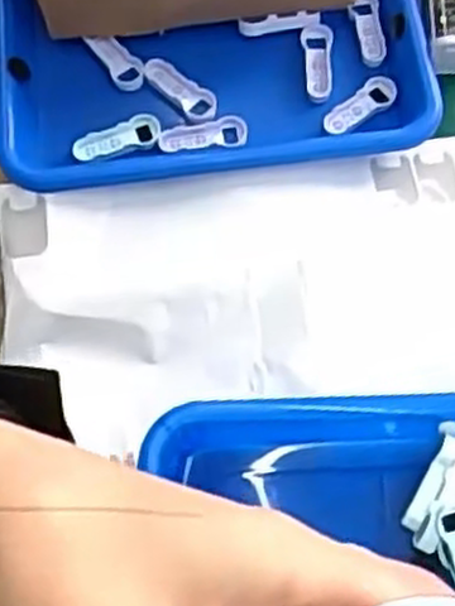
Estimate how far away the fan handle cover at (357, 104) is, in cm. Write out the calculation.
Edge pixels: (328, 134), (394, 81)
Real span ≈ 5.1 cm
Apparent span = √((394 − 328)² + (134 − 81)²) = 85 px
Focal length ≈ 950 px
Depth = focal length × real span / apparent span = 950 × 5.1 / 85 = 57.0 cm
